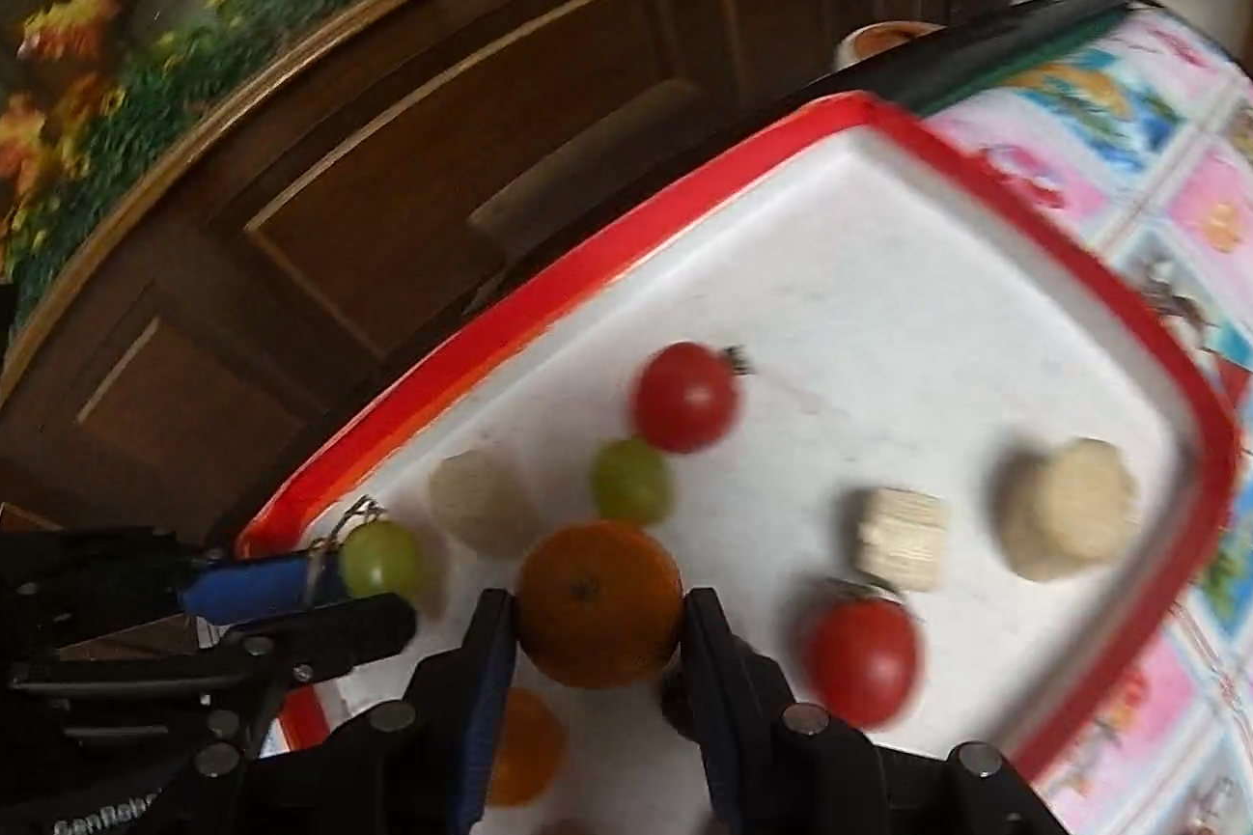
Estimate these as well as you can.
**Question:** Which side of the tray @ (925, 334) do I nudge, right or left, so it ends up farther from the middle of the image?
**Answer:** left

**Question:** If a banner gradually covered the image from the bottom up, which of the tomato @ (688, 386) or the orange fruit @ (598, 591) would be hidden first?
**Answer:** the orange fruit

